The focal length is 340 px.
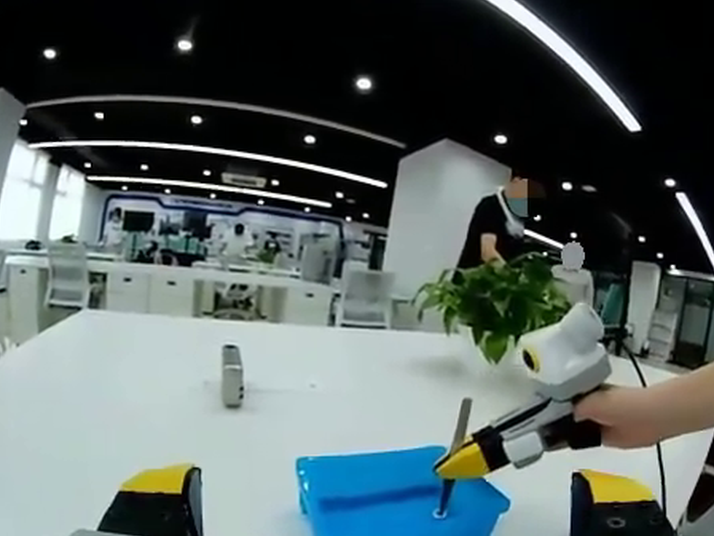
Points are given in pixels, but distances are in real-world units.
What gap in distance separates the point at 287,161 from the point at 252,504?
520.7cm

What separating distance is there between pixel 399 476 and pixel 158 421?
12.54 inches

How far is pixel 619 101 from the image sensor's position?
4.979ft

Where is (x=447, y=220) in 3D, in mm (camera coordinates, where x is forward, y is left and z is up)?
(3241, -886, 480)

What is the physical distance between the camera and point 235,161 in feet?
17.02

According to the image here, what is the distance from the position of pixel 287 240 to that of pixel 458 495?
17.256ft

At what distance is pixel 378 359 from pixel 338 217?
4.72 metres

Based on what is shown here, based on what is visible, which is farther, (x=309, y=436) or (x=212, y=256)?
(x=212, y=256)

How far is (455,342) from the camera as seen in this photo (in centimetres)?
120.6

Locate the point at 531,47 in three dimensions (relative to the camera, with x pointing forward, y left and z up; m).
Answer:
(1.818, -1.191, 1.673)

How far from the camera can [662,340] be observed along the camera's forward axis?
3694 millimetres

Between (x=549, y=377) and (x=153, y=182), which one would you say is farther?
(x=153, y=182)

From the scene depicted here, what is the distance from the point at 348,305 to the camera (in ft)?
9.77

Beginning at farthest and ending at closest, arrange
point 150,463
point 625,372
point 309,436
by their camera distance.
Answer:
point 625,372 > point 309,436 > point 150,463

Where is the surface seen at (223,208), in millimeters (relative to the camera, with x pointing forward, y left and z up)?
(5237, 2217, 1032)

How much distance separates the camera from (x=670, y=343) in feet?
11.57

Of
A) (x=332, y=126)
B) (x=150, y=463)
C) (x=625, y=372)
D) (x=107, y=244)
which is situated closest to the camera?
(x=150, y=463)

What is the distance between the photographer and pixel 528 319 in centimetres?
68.3

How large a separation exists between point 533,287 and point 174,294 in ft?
8.14

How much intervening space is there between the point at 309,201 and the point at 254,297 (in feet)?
6.03

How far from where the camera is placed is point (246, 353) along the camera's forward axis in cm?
73.3

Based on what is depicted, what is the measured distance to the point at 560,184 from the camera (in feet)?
12.10
